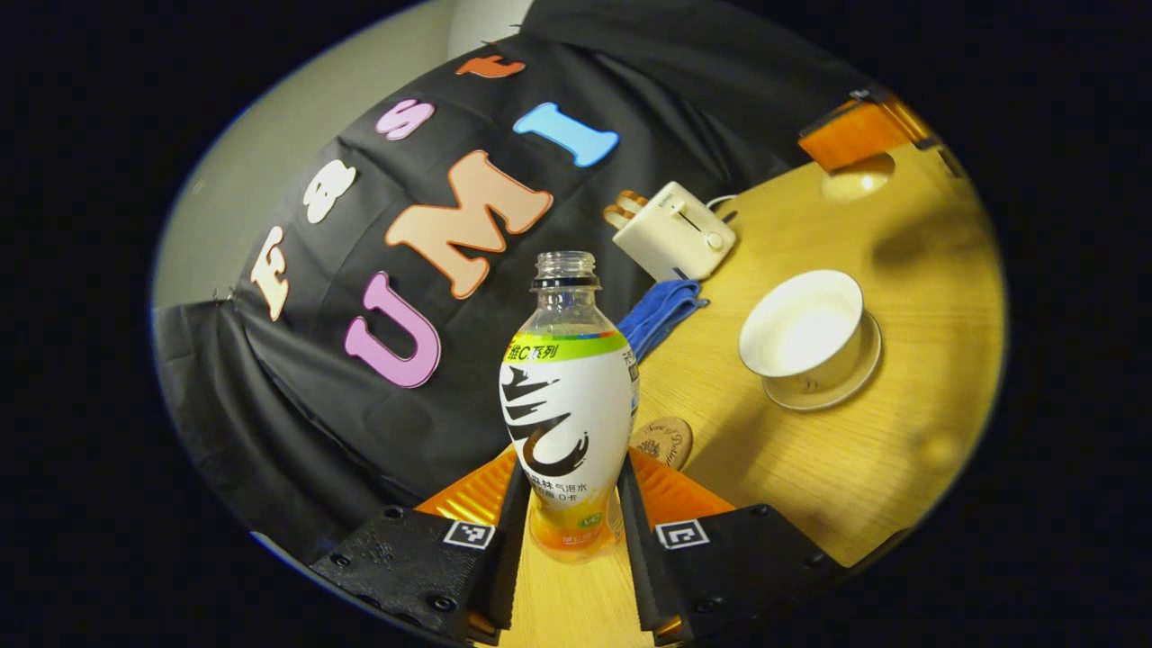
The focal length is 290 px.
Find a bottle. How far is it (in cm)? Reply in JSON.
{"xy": [570, 376], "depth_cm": 9.1}
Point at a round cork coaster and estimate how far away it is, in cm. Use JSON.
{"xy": [661, 439], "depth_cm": 21.1}
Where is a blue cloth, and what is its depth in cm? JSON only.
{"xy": [670, 302], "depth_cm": 42.1}
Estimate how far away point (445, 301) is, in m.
0.653
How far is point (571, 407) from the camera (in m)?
0.090
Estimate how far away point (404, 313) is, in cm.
65.1
